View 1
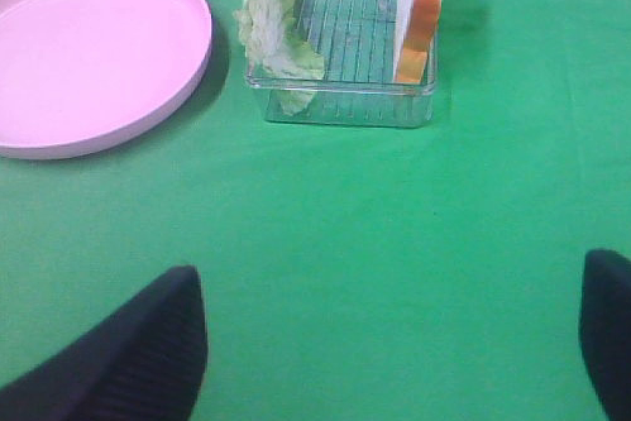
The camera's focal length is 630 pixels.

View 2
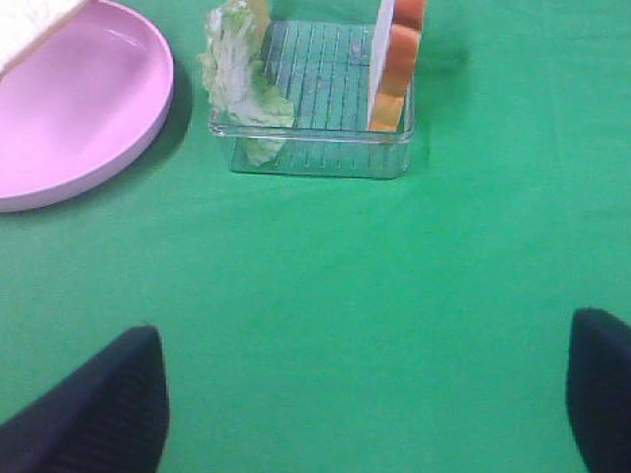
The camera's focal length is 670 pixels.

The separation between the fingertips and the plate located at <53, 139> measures 0.411 m.
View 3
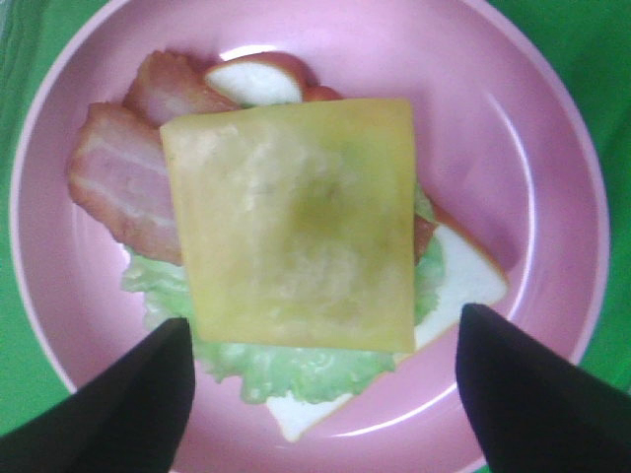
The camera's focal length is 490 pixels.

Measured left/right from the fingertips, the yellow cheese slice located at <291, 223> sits 0.007 m left.
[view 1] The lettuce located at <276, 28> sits 0.385 m from the gripper's fingertips.
